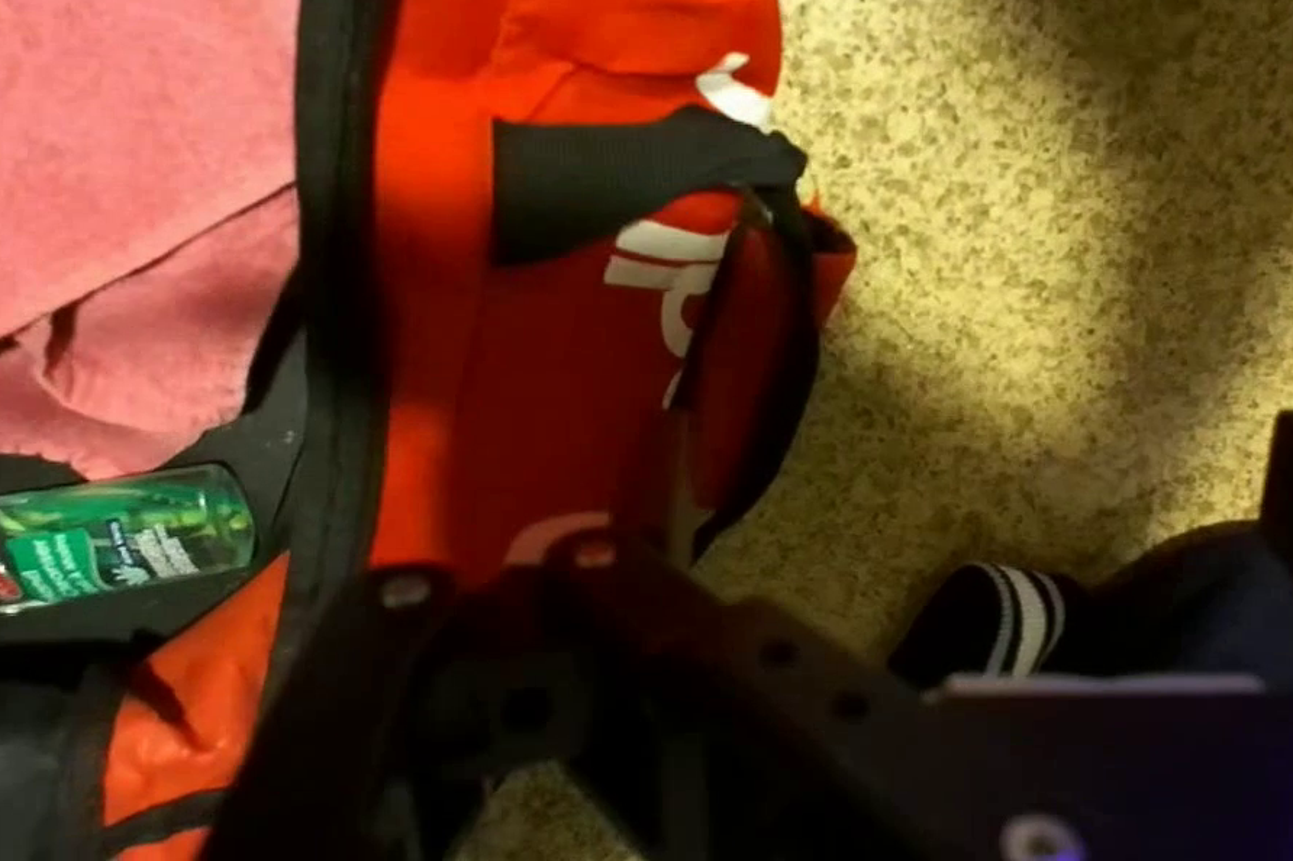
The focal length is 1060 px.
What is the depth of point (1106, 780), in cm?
8.5
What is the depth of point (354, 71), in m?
0.209
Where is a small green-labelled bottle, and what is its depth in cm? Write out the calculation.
Location: (34, 547)
Edges: (40, 492), (59, 602)
Apparent span = sqrt((59 - 40)**2 + (602 - 492)**2) = 112 px
Actual span ~ 3.7 cm
Depth = focal length * actual span / apparent span = 1060 * 3.7 / 112 = 35.0 cm
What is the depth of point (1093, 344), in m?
0.392
